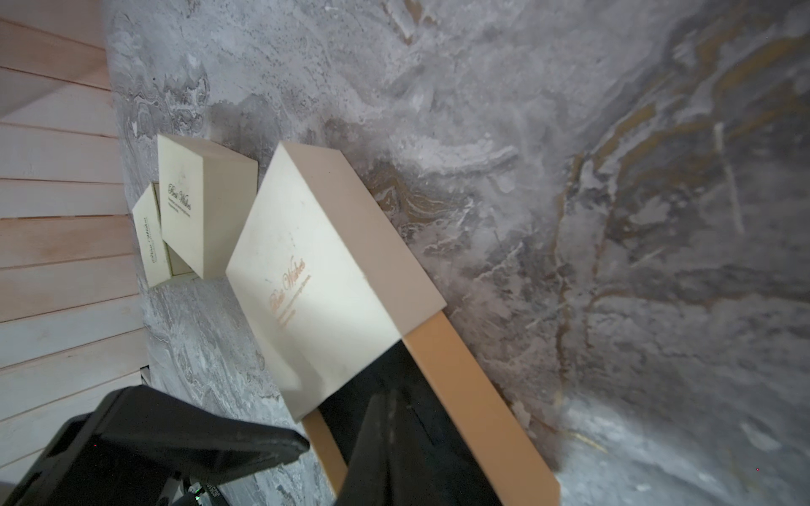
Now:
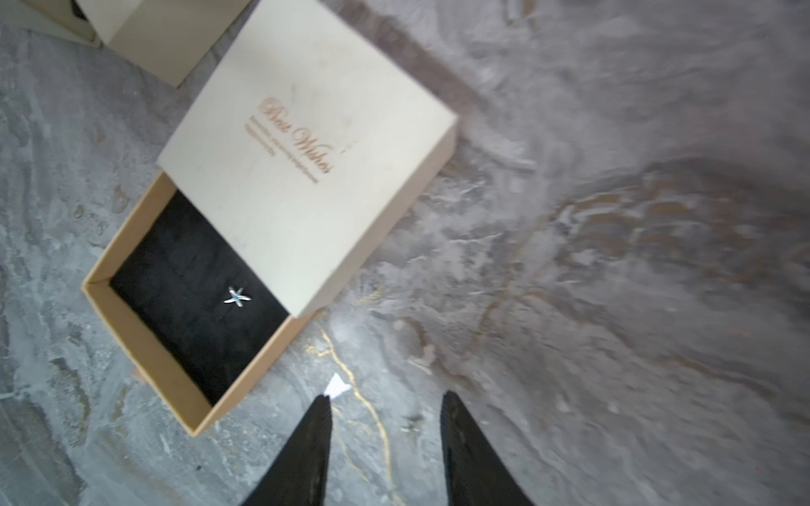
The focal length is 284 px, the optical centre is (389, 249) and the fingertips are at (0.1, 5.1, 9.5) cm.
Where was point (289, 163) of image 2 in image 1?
[299, 298]
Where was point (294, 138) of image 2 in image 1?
[286, 287]
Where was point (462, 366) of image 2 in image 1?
[567, 418]
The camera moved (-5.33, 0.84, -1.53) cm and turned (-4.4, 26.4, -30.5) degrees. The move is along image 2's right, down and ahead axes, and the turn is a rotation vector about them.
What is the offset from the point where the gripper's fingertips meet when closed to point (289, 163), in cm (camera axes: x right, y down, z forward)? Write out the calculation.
In image 1: (299, 298)
Lens distortion: small
Without the rotation = (299, 298) rotated by (4.4, -26.4, 30.5) degrees = (110, 177)
Disparity in x = 110 - 289 = -179 px
Pixels from centre = 110 - 389 = -279 px
Depth = (focal length * move right - pixels from centre * move ahead) / disparity = (284 * (-5.33) - (-279) * (-1.53)) / (-179) = (-1513.72 - 426.87) / (-179) = -1940.59 / (-179) = 10.8 cm
Right of the camera ~ -3.8 cm
Down from the camera ~ -3.0 cm
From the fingertips = (right, down, depth) - fingertips = (-3.8, -3.0, 10.8) - (0.1, 5.1, 9.5) = (-3.9, -8.1, 1.3) cm
Would closing now pinch that exact spot? no
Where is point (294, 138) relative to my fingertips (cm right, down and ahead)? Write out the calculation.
In image 1: (286, 287)
Lens distortion: small
Without the rotation = (286, 287) rotated by (4.4, -26.4, 30.5) degrees = (97, 154)
Disparity in x = 97 - 294 = -197 px
Pixels from centre = 97 - 389 = -292 px
Depth = (focal length * move right - pixels from centre * move ahead) / disparity = (284 * (-5.33) - (-292) * (-1.53)) / (-197) = (-1513.72 - 446.76) / (-197) = -1960.48 / (-197) = 10.0 cm
Right of the camera ~ -3.3 cm
Down from the camera ~ -3.6 cm
From the fingertips = (right, down, depth) - fingertips = (-3.3, -3.6, 10.0) - (0.1, 5.1, 9.5) = (-3.4, -8.7, 0.5) cm
Would closing now pinch that exact spot? no
